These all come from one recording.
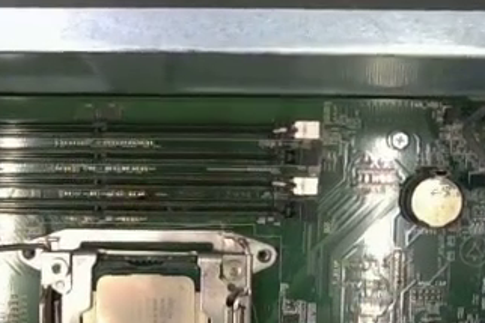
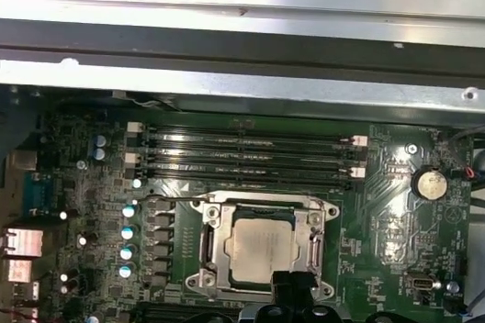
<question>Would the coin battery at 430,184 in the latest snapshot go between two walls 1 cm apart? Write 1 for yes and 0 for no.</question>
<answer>0</answer>
